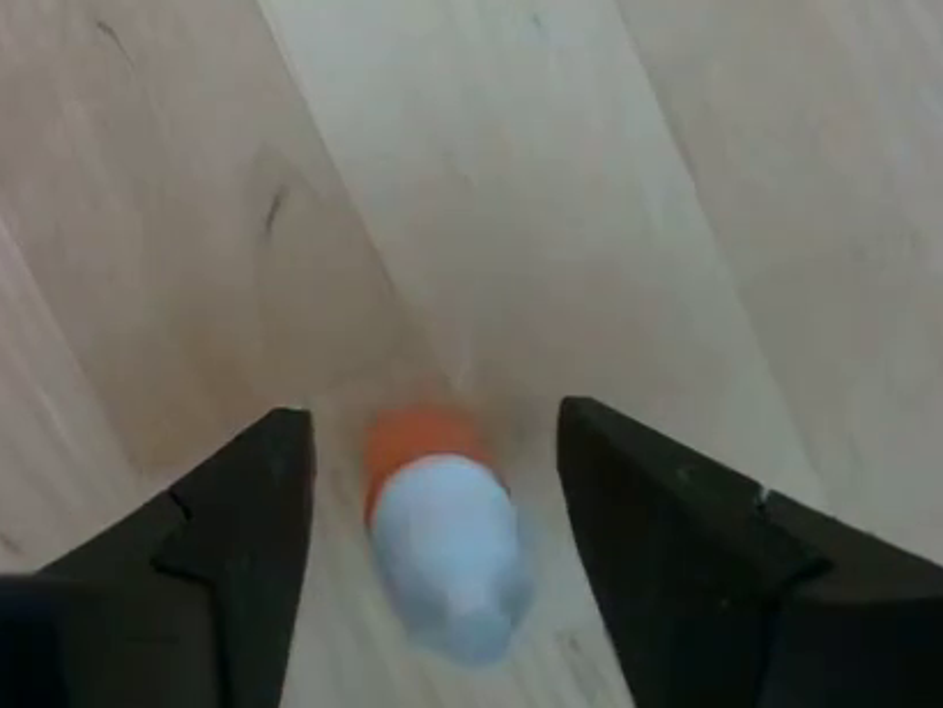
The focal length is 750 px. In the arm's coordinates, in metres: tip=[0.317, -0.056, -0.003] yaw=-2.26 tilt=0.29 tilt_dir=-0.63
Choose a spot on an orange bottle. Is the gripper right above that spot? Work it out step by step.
Orange bottle: at (438, 520)
Going straight down, the gripper lands at: (437, 425)
Error right in the image ≈ -0.002 m
Error up in the image ≈ -0.005 m
Image right, in the arm's axes = (cos(yaw), sin(yaw)) = (cos(-2.26), sin(-2.26)) = (-0.636, -0.772)
Image up, in the arm's axes = (-sin(yaw), cos(yaw)) = (0.772, -0.636)
Move = error right * image right + error up * image up = -0.002 * (-0.636, -0.772) + (-0.005) * (0.772, -0.636) = (-0.003, 0.005) m
New position = tip + move = (0.317, -0.056) + (-0.003, 0.005) = (0.314, -0.051) m
Distance to move = sqrt((-0.003)^2 + 0.005^2) = 0.006 m
Lined up (within 0.02 m)? 0.006 < 0.02, so yes
